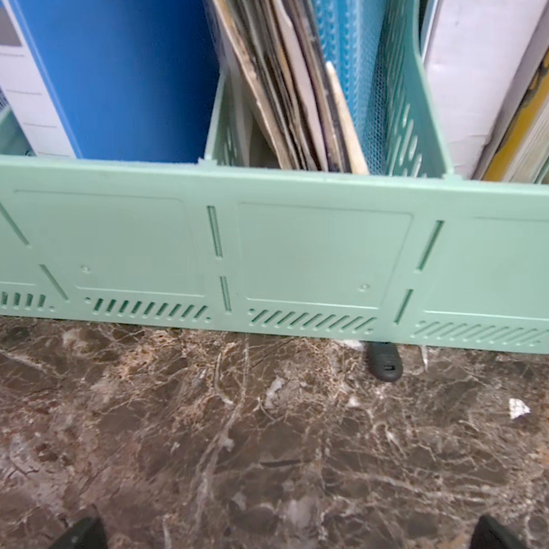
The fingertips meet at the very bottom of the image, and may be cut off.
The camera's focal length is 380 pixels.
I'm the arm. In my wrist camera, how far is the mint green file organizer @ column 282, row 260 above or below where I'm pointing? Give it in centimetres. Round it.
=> up 4 cm
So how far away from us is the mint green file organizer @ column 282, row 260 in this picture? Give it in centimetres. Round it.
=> roughly 15 cm
